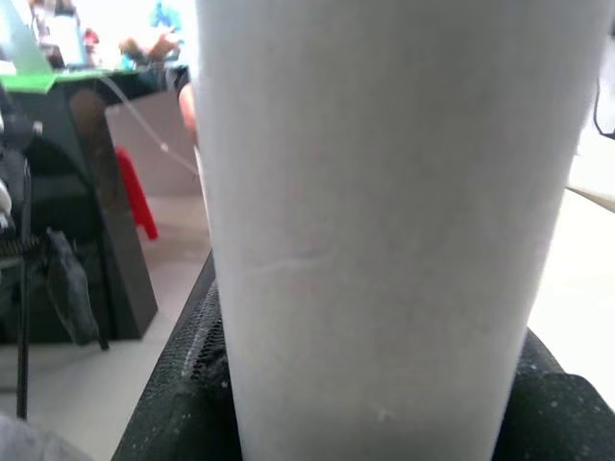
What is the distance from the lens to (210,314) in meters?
0.070

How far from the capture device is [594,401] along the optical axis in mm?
60

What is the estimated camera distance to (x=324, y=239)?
4.9 centimetres

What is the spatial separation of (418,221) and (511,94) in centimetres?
1.7

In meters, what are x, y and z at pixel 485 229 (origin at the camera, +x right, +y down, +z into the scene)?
(0.022, 0.000, 0.048)

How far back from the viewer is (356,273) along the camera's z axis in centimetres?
5.0

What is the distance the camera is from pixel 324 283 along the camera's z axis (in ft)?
0.166

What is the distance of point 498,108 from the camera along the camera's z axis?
0.142 ft

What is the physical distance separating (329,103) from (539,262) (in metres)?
0.037

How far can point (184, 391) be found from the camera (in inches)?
2.33

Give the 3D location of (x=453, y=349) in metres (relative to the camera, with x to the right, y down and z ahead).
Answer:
(0.020, 0.017, 0.054)

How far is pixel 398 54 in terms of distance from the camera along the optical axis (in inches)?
1.60

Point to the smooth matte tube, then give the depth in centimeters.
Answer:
(385, 239), 4.8 centimeters

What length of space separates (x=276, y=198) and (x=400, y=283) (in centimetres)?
1.9

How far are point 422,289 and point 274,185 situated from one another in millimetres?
23
